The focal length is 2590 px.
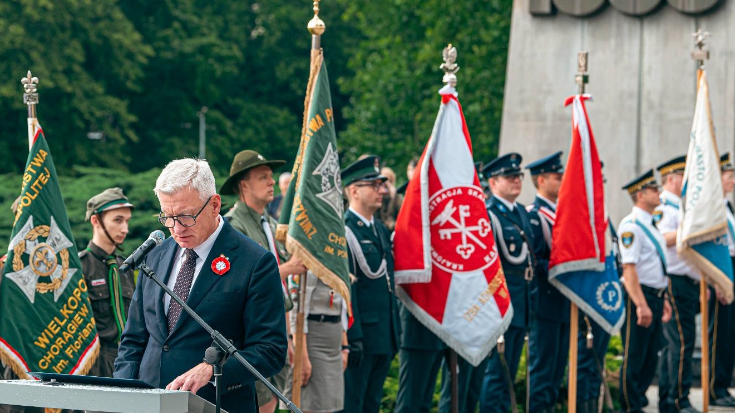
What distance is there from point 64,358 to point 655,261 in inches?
340

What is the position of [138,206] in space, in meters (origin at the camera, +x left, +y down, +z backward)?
(3.58, 0.00, -40.45)

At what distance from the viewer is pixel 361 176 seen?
16423 millimetres

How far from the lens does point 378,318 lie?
16.3 m

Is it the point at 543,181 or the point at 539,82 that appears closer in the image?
the point at 543,181

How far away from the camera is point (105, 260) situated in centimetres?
1528

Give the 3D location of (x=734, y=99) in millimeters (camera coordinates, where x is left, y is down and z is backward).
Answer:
(-5117, -1493, -36208)

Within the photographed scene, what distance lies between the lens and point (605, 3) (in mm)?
38571

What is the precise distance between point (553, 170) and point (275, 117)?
182 feet

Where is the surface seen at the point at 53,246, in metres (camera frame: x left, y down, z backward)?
(1.73, 0.22, -14.23)

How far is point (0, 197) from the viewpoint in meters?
41.7

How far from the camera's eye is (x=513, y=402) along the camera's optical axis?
1849cm

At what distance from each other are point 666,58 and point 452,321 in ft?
70.2

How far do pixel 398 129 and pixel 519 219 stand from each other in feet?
151

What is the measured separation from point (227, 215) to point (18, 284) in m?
1.28

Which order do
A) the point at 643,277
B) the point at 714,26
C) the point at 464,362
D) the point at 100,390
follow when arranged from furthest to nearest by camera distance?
1. the point at 714,26
2. the point at 643,277
3. the point at 464,362
4. the point at 100,390

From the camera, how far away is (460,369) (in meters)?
18.0

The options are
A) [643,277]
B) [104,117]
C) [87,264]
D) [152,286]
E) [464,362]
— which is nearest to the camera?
[152,286]

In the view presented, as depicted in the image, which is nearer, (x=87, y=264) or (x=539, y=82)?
(x=87, y=264)

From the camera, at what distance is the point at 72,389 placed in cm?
803

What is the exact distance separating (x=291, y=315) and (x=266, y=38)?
6297 cm

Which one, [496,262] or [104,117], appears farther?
[104,117]

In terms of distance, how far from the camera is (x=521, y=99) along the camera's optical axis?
40.2 meters
